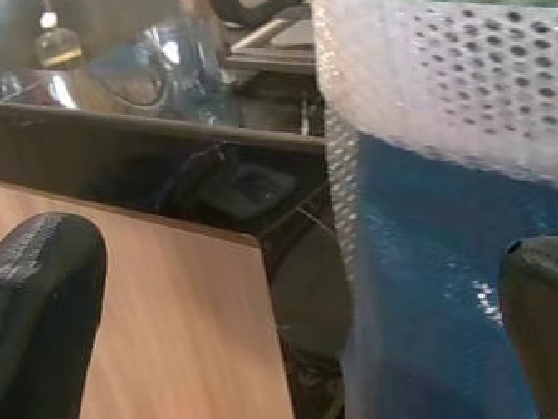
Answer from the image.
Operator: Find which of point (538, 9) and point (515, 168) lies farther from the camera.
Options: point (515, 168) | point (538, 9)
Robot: point (515, 168)
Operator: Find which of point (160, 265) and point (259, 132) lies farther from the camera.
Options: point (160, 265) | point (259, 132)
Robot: point (160, 265)
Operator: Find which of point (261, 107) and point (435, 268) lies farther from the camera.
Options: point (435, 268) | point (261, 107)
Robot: point (261, 107)
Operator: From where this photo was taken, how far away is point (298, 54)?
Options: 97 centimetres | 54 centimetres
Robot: 54 centimetres
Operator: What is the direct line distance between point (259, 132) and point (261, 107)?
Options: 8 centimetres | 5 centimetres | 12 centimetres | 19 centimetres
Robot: 5 centimetres
